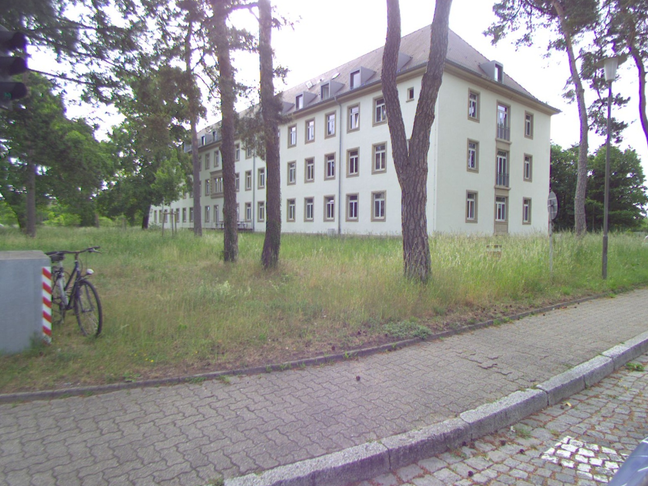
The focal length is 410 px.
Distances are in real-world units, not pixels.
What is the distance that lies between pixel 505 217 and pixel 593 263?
2222cm

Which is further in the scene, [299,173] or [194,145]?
[299,173]

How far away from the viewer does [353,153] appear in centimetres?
3576

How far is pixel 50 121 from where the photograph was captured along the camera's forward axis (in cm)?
994

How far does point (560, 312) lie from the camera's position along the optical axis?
7.19m

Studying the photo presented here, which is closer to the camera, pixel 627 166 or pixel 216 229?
pixel 216 229

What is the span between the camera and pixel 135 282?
8.79m

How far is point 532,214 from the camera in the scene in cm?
3523

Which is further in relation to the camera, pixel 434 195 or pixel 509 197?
pixel 509 197

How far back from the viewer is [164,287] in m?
8.15

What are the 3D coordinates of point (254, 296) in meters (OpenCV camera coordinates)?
(-1.21, 0.89, 7.17)

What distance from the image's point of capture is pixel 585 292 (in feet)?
28.8

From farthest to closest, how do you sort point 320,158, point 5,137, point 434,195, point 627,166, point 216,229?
point 627,166, point 216,229, point 320,158, point 434,195, point 5,137

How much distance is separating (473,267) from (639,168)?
252ft

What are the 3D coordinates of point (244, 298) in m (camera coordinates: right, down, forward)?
(-1.34, 0.91, 7.00)

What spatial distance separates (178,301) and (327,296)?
94.2 inches

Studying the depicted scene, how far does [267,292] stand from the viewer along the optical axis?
782cm

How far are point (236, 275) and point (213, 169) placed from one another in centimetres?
4782

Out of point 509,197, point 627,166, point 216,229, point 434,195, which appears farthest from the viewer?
point 627,166

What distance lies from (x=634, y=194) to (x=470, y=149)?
175 feet

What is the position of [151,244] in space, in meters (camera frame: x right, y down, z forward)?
(-7.77, 0.04, 18.66)

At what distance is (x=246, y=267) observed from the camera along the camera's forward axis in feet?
31.6

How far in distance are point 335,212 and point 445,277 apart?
2777 centimetres
